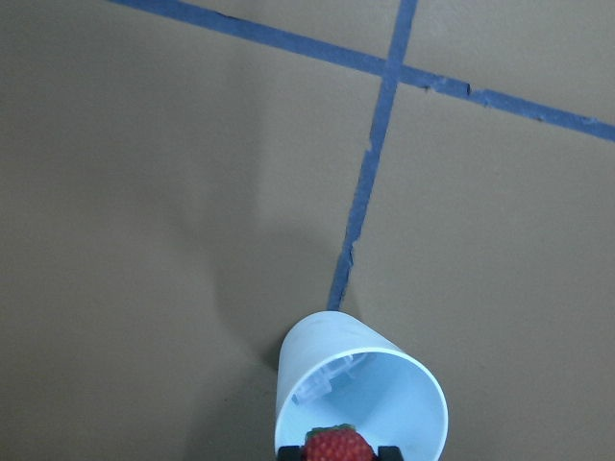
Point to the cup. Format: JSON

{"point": [404, 383]}

